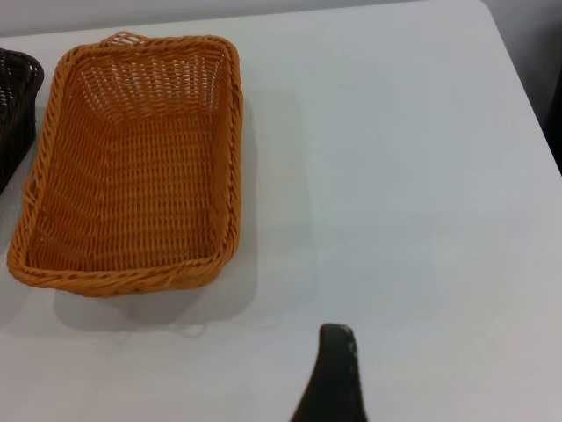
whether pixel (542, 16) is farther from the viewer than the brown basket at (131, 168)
Yes.
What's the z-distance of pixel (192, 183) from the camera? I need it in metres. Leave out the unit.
0.598
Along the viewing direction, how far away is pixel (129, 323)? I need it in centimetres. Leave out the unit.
51.3
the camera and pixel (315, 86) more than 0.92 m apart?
No.
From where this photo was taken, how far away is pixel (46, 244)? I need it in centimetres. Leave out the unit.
50.1
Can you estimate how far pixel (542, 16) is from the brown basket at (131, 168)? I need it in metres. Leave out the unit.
0.661
